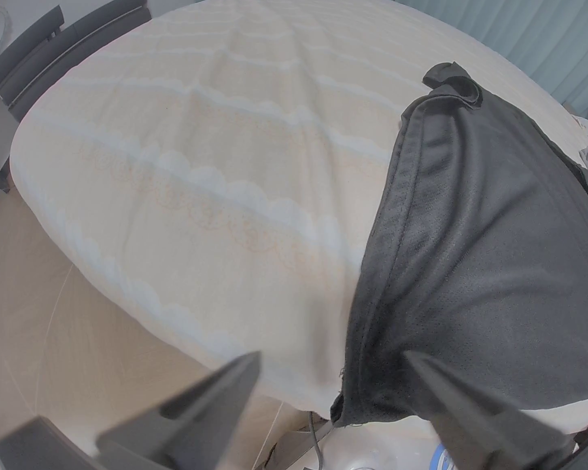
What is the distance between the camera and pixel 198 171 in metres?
0.123

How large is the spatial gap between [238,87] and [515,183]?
272 millimetres

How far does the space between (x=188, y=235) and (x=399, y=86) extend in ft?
0.788

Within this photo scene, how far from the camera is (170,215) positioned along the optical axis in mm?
112

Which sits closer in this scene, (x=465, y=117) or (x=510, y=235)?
(x=510, y=235)

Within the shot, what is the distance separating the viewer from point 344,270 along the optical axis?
101 millimetres

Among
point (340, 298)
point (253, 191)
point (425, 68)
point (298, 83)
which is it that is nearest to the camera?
point (340, 298)

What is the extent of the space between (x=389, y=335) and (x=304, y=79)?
0.687ft

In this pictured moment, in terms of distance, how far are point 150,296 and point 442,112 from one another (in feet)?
0.901

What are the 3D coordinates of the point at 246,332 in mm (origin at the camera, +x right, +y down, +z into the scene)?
(-23, 45, 92)

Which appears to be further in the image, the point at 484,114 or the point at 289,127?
the point at 484,114

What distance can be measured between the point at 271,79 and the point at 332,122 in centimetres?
7.9

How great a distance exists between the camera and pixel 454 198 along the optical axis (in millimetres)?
117

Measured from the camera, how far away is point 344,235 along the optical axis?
0.356ft

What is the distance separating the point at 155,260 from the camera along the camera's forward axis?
0.338ft

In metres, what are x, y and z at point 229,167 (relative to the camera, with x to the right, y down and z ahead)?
(-0.039, -0.041, 0.125)

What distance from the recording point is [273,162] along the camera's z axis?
12.7 cm

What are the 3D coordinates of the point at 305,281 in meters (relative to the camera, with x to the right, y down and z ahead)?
(0.005, 0.022, 0.099)

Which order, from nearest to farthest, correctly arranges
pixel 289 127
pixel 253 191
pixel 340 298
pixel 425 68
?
pixel 340 298, pixel 253 191, pixel 289 127, pixel 425 68

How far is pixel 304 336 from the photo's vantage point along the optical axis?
0.296ft

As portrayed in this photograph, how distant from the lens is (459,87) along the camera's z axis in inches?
6.74

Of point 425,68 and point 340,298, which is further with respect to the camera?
point 425,68

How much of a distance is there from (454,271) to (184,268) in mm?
147
